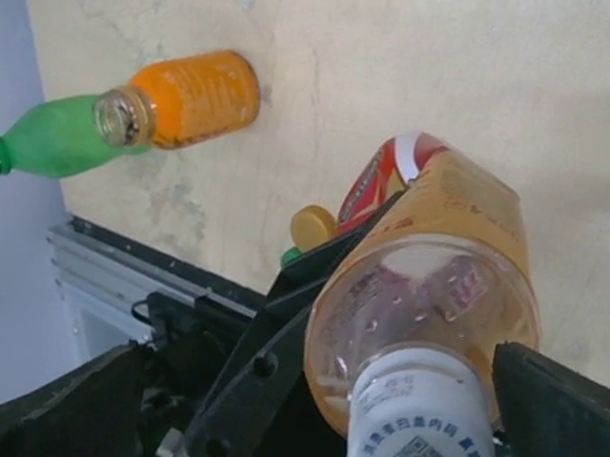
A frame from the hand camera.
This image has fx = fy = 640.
If the photo is revealed on screen with a downward wipe, which of the white cap at 423,434 or the green bottle at 50,147 shows up first?
the green bottle
If a depth map placed the open-necked orange bottle at 189,100 at the distance where the white cap at 423,434 really is, would the mapped distance for the open-necked orange bottle at 189,100 be too high or too low?
too low
Which side edge of the image, left or right, would the white cap at 423,434 reach first if pushed sideways along the shortest route out?
right
Told to pick the object farther right in the photo, which should the robot choose: the white cap at 423,434 or the green bottle at 50,147?
the white cap
If this shot were displayed mirrored, like a selfie preview, is the green bottle at 50,147 on the left or right of the open-necked orange bottle at 189,100?
right
If an ultrasonic sensor beside the lens pinged both, which echo would return first: the white cap at 423,434 or the green bottle at 50,147?
the white cap
